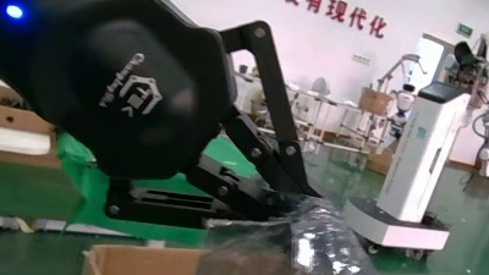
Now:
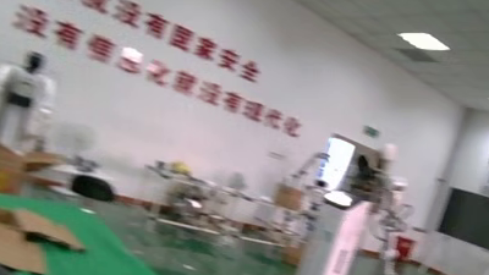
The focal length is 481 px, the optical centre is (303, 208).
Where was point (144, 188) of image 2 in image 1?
hidden
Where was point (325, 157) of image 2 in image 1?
[414, 58]
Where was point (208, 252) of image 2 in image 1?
hidden
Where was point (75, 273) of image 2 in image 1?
hidden
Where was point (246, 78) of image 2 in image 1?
out of view
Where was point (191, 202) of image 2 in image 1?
hidden
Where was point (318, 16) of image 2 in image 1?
out of view
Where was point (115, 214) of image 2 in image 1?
hidden
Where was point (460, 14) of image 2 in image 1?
out of view
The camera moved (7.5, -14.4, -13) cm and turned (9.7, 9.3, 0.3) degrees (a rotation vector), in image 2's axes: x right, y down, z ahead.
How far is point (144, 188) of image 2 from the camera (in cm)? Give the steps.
Match in image 1: hidden, so can't triangulate
Depth: about 621.7 cm
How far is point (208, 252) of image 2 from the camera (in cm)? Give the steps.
Match in image 1: hidden, so can't triangulate
Depth: about 546.8 cm
